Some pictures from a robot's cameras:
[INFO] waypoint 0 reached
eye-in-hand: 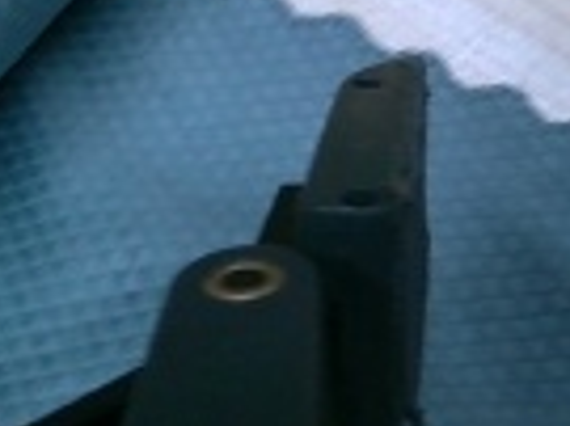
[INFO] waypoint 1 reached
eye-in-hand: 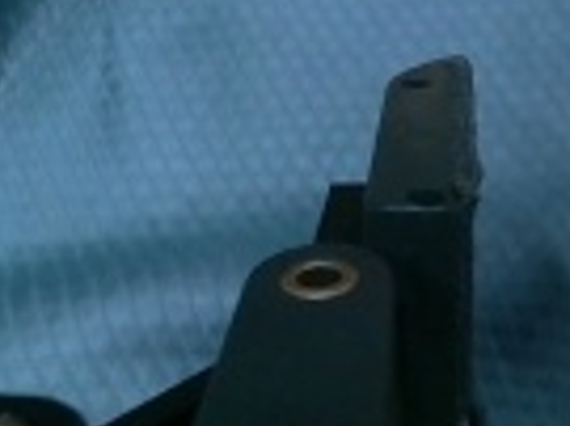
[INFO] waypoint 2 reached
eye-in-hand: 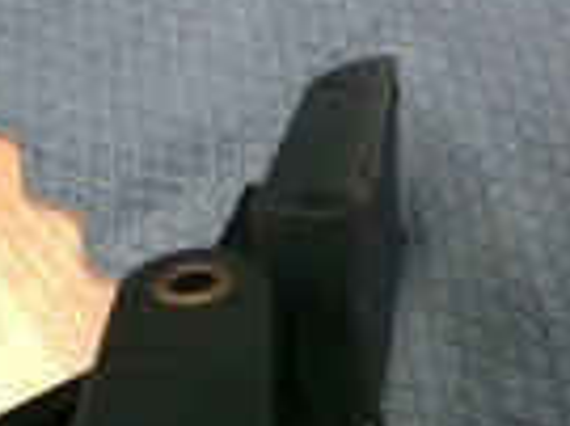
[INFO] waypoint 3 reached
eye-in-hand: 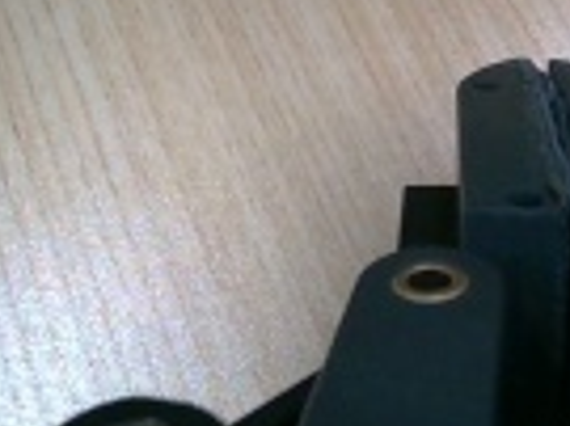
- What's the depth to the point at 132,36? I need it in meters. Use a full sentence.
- The photo places the point at 132,36 at a depth of 0.124 m.
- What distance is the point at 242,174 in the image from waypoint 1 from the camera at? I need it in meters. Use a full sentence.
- The distance from the camera to the point at 242,174 in the image from waypoint 1 comes out to 0.116 m.
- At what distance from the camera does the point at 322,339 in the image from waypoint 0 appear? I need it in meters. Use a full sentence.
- The z-distance from the camera to the point at 322,339 in the image from waypoint 0 is 0.067 m.
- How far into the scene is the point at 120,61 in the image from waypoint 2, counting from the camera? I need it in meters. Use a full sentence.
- The depth of the point at 120,61 in the image from waypoint 2 is 0.125 m.
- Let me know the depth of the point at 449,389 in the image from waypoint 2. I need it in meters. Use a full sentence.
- The estimated depth of the point at 449,389 in the image from waypoint 2 from the camera is 0.103 m.
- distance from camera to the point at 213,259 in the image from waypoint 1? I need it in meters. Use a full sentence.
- In camera coordinates, the point at 213,259 in the image from waypoint 1 has a depth of 0.111 m.
